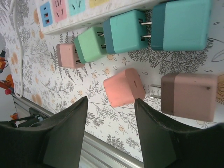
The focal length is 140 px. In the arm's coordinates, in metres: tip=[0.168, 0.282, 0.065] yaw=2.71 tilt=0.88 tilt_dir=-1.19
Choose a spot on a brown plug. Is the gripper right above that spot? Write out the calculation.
Brown plug: at (190, 96)
Where the gripper would land: (125, 94)
Error right in the image: about 0.069 m
Error up in the image: about 0.015 m
Image right, in the arm's axes = (cos(yaw), sin(yaw)) = (cos(2.71), sin(2.71)) = (-0.908, 0.418)
Image up, in the arm's axes = (-sin(yaw), cos(yaw)) = (-0.418, -0.908)
Move = error right * image right + error up * image up = 0.069 * (-0.908, 0.418) + 0.015 * (-0.418, -0.908) = (-0.069, 0.015) m
Goal = tip + move = (0.168, 0.282) + (-0.069, 0.015) = (0.099, 0.297) m
Length of the move = sqrt((-0.069)^2 + 0.015^2) = 0.071 m
Lined up (within 0.02 m)? 0.071 >= 0.02, so no
